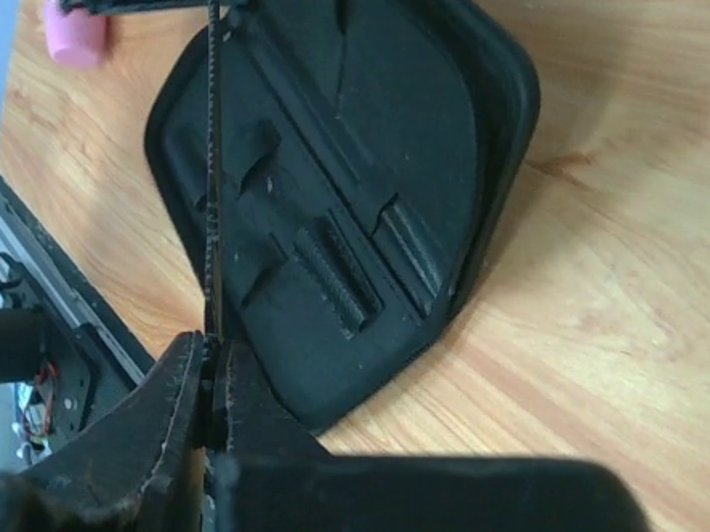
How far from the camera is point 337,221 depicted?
30.7 cm

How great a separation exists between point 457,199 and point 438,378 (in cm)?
7.4

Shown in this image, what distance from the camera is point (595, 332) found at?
9.34 inches

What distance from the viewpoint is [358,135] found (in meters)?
0.295

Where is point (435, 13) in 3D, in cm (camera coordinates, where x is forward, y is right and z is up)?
(23.9, 2.6, 8.5)

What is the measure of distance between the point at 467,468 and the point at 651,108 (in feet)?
0.711

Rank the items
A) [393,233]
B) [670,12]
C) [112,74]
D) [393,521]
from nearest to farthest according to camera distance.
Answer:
[393,521], [670,12], [393,233], [112,74]

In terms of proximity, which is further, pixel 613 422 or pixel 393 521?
pixel 613 422

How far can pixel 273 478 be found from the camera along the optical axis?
3.3 centimetres

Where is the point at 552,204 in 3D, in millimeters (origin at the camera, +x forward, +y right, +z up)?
(248, 66, 21)

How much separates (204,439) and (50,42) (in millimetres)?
452

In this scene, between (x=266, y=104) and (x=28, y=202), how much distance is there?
36.8cm

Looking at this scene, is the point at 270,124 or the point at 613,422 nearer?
the point at 613,422

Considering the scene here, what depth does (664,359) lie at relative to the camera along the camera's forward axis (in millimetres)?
223

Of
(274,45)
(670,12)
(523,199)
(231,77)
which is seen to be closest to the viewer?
(670,12)

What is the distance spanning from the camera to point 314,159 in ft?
1.033

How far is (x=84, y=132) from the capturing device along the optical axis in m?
0.513

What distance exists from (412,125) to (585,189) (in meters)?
0.064

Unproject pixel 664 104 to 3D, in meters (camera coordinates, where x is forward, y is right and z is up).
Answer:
(0.224, 0.092, 0.049)

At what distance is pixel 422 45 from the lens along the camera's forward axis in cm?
24.1

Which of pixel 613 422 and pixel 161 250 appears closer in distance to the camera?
pixel 613 422

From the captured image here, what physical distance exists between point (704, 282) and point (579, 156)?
5.5 centimetres

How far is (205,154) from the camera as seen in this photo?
37.1 cm
